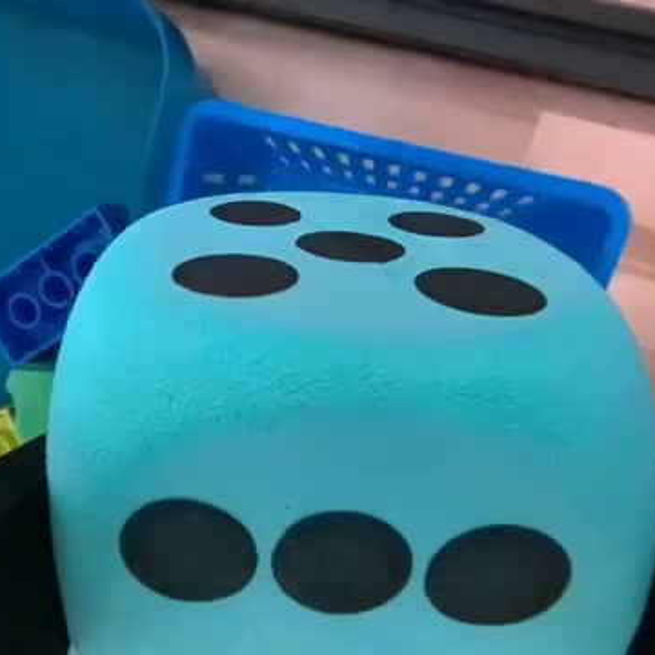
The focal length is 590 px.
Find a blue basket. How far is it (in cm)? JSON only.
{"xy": [248, 148], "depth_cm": 16.9}
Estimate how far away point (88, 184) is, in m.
0.220
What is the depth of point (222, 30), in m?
0.200
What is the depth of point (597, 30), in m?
0.161
